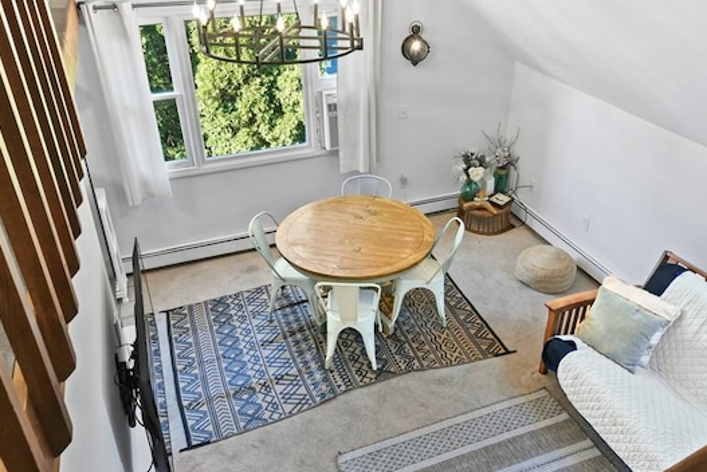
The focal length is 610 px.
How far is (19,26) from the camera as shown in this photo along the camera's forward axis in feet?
4.56

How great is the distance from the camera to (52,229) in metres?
1.23

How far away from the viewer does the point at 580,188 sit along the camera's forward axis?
5056mm

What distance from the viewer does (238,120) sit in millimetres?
5062

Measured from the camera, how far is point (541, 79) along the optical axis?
524 cm

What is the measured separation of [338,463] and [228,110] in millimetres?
2918

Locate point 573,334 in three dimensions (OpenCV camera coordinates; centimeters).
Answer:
(151, 68, 410)

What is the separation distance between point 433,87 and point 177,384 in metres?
3.26

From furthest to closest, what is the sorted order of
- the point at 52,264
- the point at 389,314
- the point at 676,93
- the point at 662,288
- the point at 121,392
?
the point at 389,314, the point at 662,288, the point at 676,93, the point at 121,392, the point at 52,264

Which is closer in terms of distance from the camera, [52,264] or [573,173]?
[52,264]

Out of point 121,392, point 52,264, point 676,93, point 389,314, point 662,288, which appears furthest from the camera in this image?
point 389,314

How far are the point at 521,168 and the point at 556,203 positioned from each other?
579 millimetres

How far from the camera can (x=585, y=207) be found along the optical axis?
5.04 meters

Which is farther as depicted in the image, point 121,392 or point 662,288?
point 662,288

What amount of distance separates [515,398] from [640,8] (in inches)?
97.6

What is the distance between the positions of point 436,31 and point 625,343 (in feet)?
9.85

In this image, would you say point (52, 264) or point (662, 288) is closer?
point (52, 264)

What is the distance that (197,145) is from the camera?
499 cm

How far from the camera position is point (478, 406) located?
12.7 feet

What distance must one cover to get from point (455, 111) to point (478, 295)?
177 cm

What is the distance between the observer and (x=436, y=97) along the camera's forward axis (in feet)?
17.9

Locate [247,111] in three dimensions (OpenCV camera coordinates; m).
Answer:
(-0.88, -1.03, 5.07)

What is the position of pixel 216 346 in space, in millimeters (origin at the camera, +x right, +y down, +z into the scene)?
(-997, 809, 4467)
